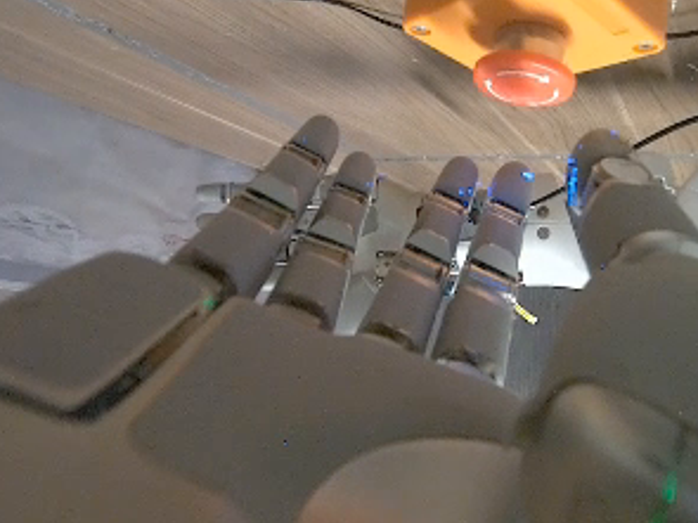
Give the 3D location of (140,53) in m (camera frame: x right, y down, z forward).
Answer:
(-0.181, -0.172, 0.477)

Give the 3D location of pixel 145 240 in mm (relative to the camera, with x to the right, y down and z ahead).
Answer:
(-275, -31, 764)

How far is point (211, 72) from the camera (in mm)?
487

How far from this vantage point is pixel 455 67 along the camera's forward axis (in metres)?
0.385

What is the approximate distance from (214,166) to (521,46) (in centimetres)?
73.0

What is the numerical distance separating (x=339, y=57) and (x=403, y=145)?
226 mm

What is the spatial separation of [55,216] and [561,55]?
2.120 feet

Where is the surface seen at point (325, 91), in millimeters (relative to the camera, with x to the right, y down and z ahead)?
(-20, -147, 483)

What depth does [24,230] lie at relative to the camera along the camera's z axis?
2.131 ft

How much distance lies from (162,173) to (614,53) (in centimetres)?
69.8

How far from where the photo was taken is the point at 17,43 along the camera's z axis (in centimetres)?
50.9

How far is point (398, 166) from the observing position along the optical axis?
73.3cm

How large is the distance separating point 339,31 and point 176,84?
0.790 ft

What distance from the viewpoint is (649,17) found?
0.173m

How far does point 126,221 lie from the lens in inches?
29.24

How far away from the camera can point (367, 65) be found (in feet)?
1.351

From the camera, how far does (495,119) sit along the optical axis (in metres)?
0.478
